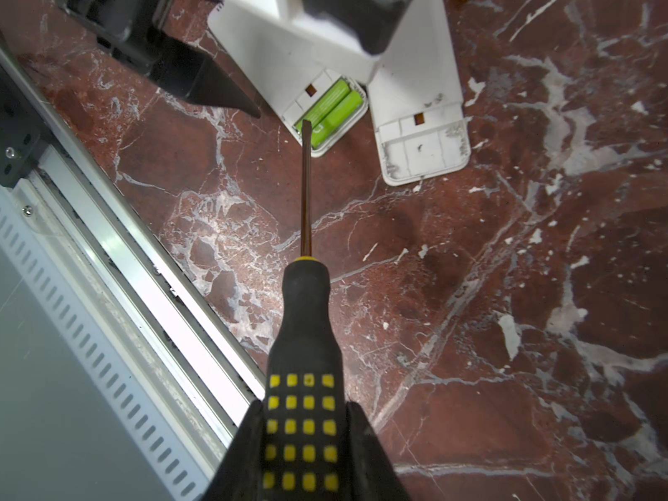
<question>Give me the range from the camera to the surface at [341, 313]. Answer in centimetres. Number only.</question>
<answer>21</answer>
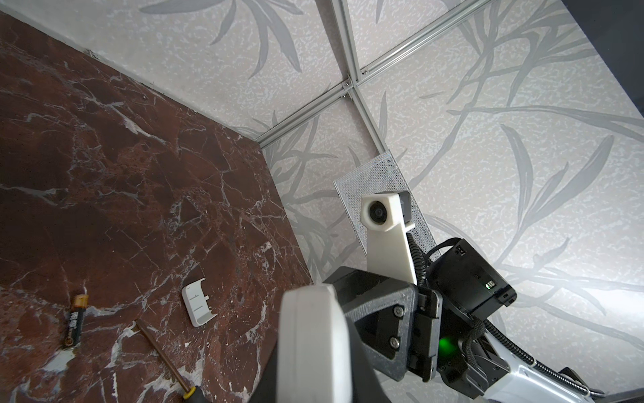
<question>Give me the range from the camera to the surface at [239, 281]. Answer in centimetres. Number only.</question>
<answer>42</answer>
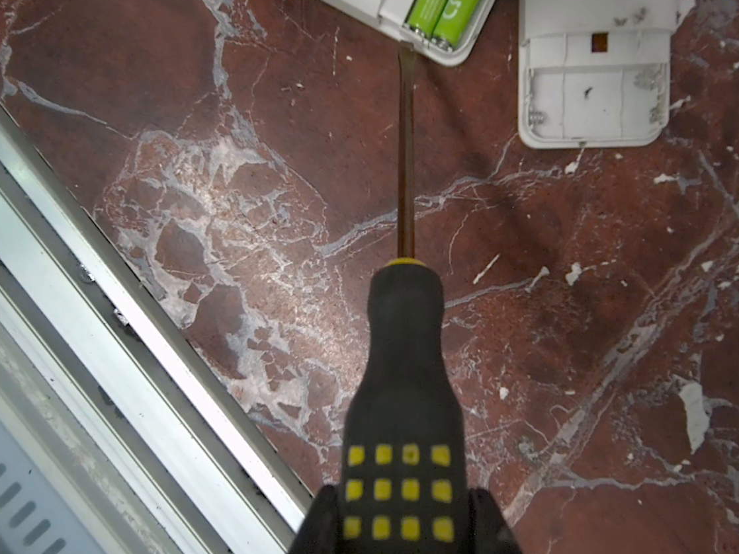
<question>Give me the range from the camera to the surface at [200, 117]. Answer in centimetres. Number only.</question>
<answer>20</answer>
